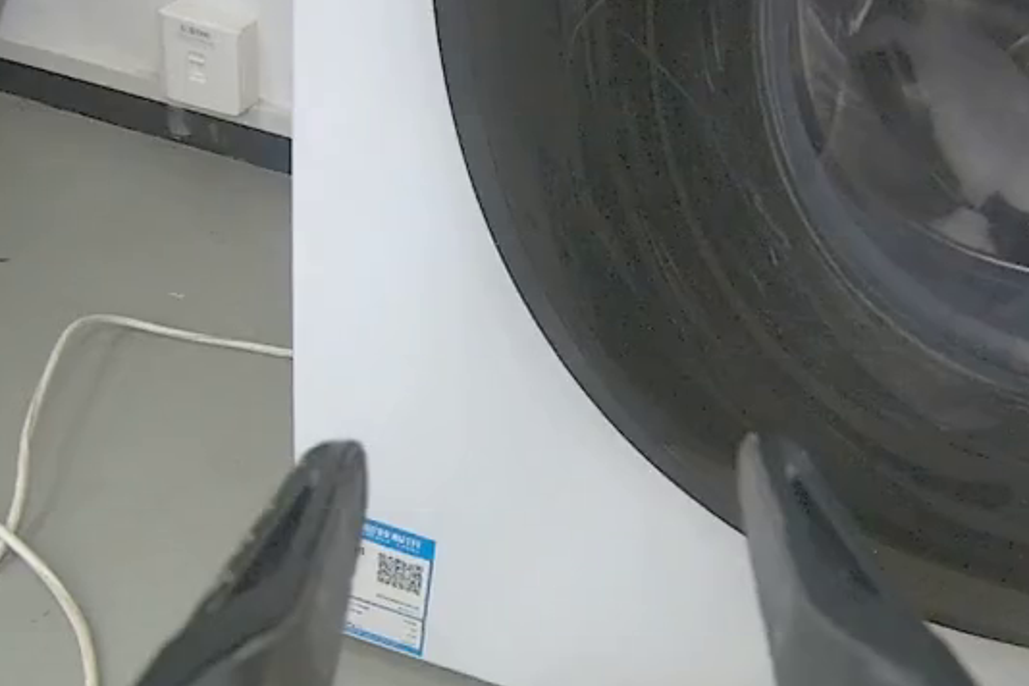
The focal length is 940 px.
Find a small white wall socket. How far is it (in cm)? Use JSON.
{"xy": [209, 56], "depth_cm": 97.5}
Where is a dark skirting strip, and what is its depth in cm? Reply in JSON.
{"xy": [108, 106], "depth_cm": 108.1}
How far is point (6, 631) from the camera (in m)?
0.581
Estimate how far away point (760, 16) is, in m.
0.310
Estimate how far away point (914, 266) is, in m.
0.363
